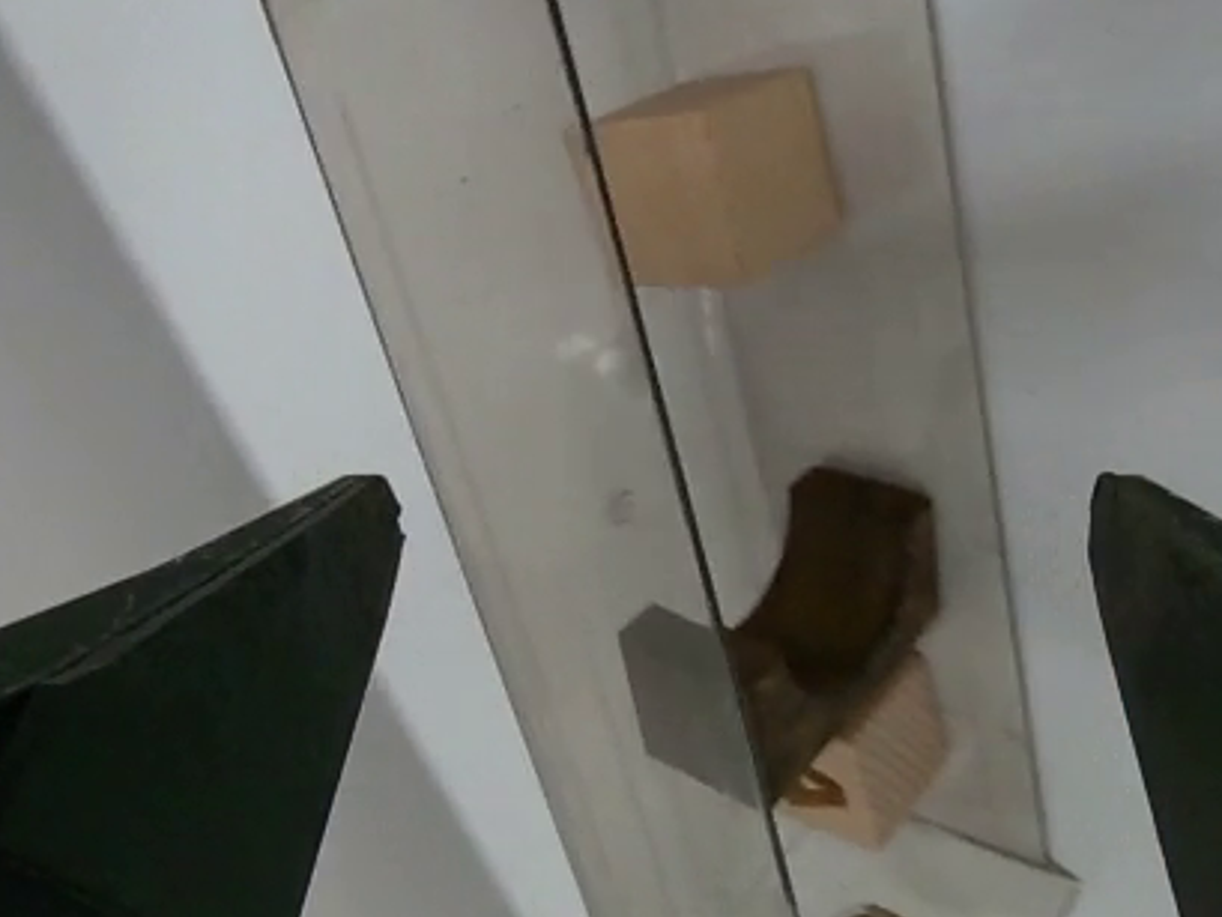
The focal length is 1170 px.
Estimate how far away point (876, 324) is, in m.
0.225
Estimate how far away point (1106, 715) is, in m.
0.235
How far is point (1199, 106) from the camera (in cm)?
17.1
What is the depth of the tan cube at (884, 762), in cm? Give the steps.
Physical size ≈ 3.6 cm
Opposite edges: (828, 828), (937, 701)
Apparent size = √((937 - 828)² + (828 - 701)²) = 167 px
Depth = focal length · physical size / apparent size = 1170 · 3.6 / 167 = 25.2 cm
